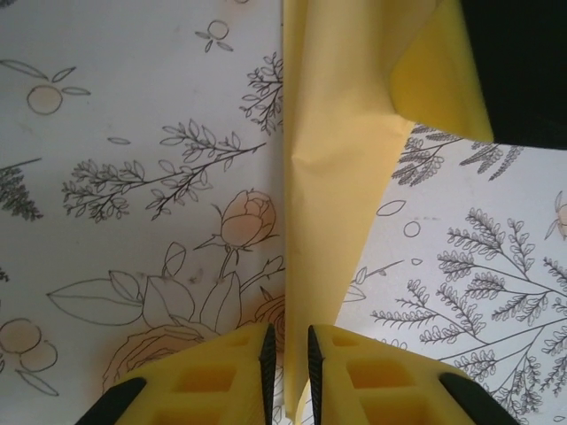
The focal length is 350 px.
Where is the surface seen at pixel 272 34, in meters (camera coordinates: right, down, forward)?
(-0.004, -0.055, 0.106)

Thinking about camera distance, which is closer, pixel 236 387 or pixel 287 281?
pixel 236 387

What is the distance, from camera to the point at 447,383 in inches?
2.37

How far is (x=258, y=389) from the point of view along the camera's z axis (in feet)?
0.220

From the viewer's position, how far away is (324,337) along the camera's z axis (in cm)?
8.0

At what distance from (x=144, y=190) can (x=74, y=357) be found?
0.175 ft

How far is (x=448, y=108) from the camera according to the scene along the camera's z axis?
87 mm

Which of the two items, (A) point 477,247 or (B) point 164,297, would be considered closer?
(B) point 164,297

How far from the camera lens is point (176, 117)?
10.2cm

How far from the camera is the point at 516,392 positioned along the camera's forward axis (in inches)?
5.43

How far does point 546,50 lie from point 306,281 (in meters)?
0.083

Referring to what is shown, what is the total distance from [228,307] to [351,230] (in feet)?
0.154

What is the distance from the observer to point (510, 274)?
132 millimetres

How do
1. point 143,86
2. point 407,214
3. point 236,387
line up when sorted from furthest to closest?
point 407,214
point 143,86
point 236,387

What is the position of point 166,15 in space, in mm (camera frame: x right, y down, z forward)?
(-35, -57, 99)

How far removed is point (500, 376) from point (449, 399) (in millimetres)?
104

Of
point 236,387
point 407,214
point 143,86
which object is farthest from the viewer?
point 407,214

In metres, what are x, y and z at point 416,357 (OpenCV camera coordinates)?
(0.026, 0.029, 0.070)

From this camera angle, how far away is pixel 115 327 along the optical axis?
0.103 meters

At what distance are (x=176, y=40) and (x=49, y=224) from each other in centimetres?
6.4

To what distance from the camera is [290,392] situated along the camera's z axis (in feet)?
0.376

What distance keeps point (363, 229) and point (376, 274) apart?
0.056 feet

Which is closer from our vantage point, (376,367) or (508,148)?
(376,367)
